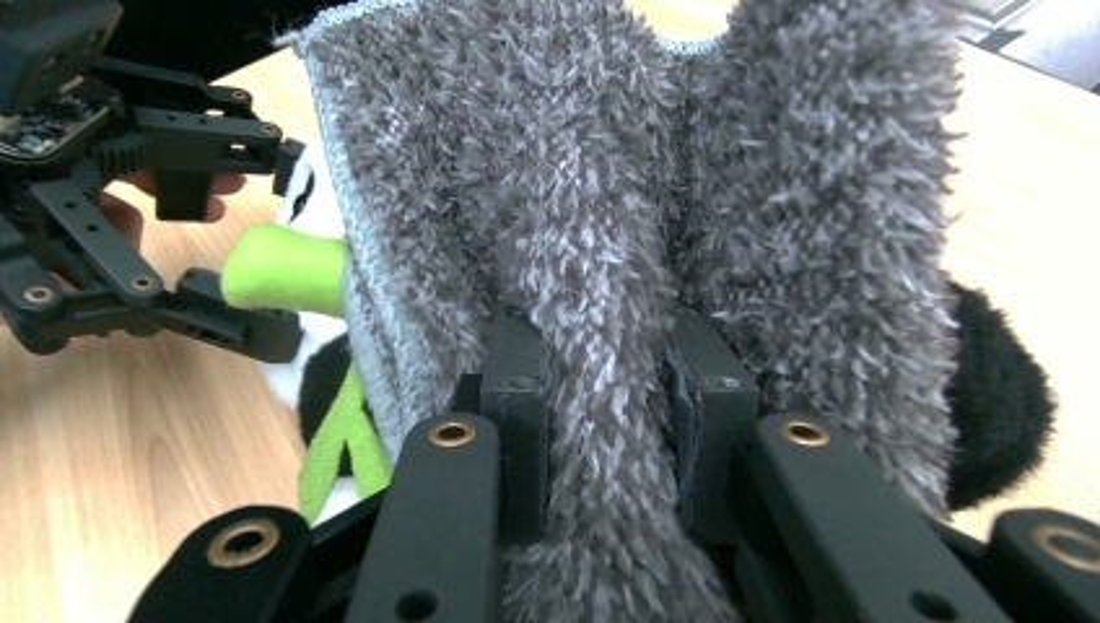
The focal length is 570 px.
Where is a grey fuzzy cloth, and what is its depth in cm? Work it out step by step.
Position in the image: (597, 175)
Edge pixels: (348, 310), (950, 310)
Size in the image = 950 - 348 = 602 px
Physical size ~ 9.1 cm
Depth = focal length * physical size / size in the image = 570 * 9.1 / 602 = 8.6 cm
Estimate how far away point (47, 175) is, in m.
0.169
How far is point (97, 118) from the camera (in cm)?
18.0
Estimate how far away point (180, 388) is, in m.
0.258
